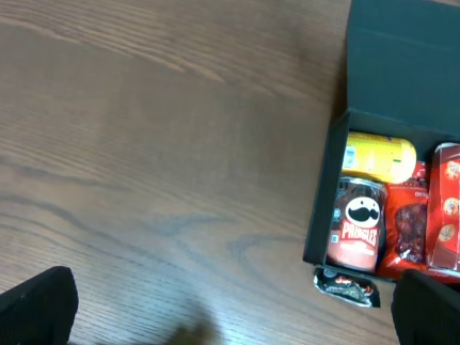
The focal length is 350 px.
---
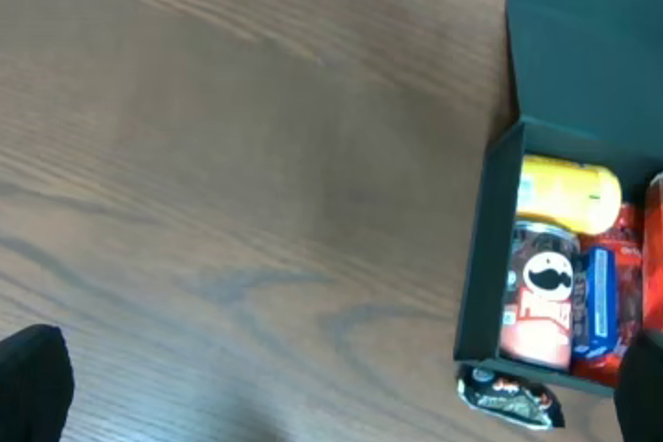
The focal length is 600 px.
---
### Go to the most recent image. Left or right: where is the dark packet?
right

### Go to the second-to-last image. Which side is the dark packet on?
right

